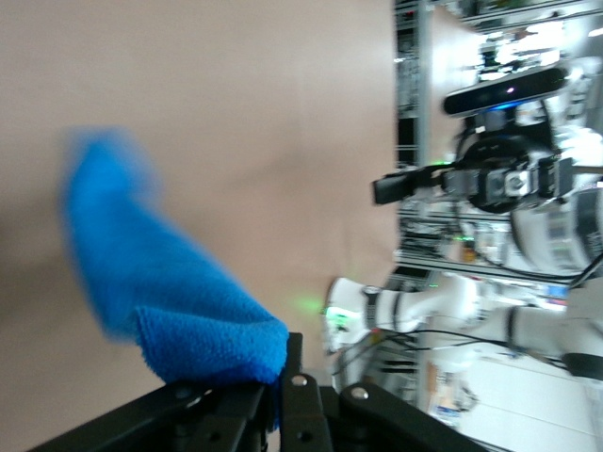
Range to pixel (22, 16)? I'd say 36.5 cm.
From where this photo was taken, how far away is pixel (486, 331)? Roughly 85.4 cm from the viewpoint.
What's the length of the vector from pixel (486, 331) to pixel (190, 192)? It's about 73.3 cm.
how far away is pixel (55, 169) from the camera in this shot Pixel (55, 169) sits about 40.1 cm away.
